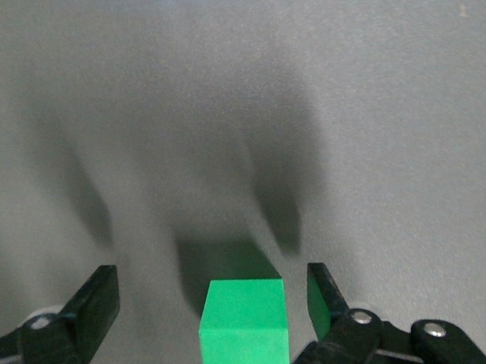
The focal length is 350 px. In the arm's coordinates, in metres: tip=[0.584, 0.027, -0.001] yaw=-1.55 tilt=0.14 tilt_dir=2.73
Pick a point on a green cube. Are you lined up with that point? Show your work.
Green cube: pixel (244, 336)
Going straight down, the gripper lands at: (213, 289)
Gap right in the image ≈ 0.016 m
Gap up in the image ≈ 0.000 m
Image right, in the arm's axes = (cos(yaw), sin(yaw)) = (cos(-1.55), sin(-1.55)) = (0.021, -1.000)
Image up, in the arm's axes = (-sin(yaw), cos(yaw)) = (1.000, 0.021)
Move = gap right × image right + gap up × image up = 0.016 × (0.021, -1.000) + 0.000 × (1.000, 0.021) = (0.000, -0.016) m
Goal = tip + move = (0.584, 0.027) + (0.000, -0.016) = (0.584, 0.011) m
Distance to move = √(0.000² + (-0.016)²) = 0.016 m
Lined up (within 0.02 m)? 0.016 < 0.02, so yes
